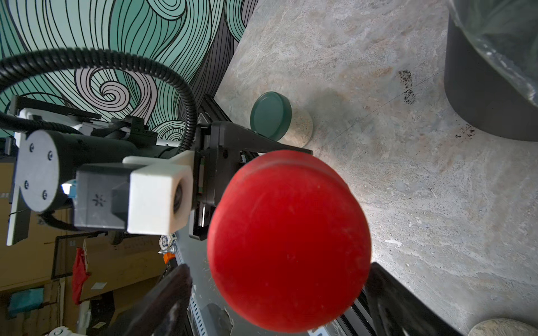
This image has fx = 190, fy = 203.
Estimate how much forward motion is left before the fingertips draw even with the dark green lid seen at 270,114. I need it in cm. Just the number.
26.5
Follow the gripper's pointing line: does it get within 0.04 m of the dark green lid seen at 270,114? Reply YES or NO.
YES
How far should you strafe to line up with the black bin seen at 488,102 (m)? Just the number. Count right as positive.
+0.208
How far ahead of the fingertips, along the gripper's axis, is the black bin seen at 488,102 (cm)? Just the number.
12.9
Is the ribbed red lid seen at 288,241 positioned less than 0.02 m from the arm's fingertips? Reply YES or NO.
NO
